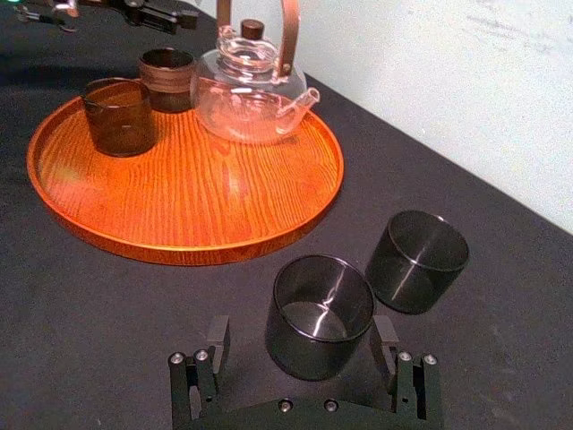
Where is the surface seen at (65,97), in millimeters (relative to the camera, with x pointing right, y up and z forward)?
(-290, 161, 455)

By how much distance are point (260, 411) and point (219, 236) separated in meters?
0.206

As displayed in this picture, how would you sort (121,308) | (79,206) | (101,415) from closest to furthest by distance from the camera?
(101,415) < (121,308) < (79,206)

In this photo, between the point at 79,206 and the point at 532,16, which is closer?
the point at 79,206

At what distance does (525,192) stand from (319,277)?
0.329 m

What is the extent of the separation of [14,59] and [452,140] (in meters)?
0.634

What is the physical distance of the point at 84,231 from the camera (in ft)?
0.917

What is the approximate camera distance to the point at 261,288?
286 millimetres

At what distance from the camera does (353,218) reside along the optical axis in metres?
0.363

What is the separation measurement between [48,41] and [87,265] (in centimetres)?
49.9

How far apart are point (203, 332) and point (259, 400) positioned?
0.200ft

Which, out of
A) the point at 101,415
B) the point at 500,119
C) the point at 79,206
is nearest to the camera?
the point at 101,415

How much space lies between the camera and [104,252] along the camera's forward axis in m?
0.288

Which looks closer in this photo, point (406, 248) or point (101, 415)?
point (101, 415)

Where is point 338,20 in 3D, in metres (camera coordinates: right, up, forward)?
(0.078, 0.310, 0.542)

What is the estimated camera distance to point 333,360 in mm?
217

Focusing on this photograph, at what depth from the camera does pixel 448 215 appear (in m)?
0.387

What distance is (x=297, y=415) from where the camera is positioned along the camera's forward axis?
0.395 ft

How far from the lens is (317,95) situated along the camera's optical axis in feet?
1.196

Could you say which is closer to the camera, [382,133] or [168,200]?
[168,200]

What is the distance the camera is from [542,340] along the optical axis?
0.941 feet

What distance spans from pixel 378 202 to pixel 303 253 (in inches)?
4.65

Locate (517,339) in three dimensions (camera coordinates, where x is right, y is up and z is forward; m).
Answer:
(0.186, -0.097, 0.285)
